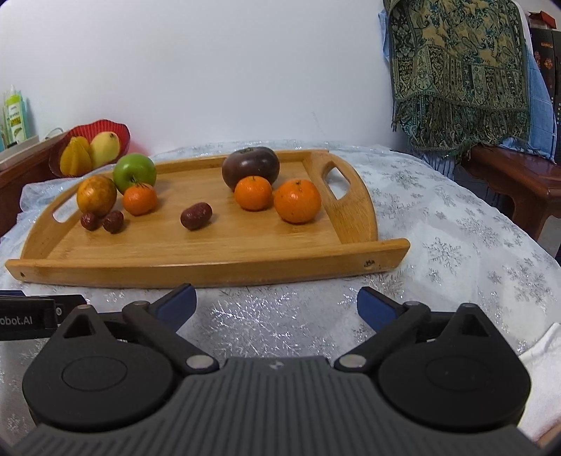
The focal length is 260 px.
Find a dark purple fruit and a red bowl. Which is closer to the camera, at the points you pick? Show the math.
Dark purple fruit: at (246, 162), depth: about 27.8 cm
Red bowl: at (90, 130), depth: about 54.3 cm
Comparison: 27.8 < 54.3
Closer to the camera: dark purple fruit
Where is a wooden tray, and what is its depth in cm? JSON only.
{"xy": [80, 262], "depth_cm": 16.5}
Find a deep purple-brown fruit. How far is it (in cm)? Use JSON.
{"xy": [114, 220], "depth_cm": 23.1}
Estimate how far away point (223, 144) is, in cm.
67.4
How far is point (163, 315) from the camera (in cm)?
9.4
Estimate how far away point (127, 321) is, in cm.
7.6
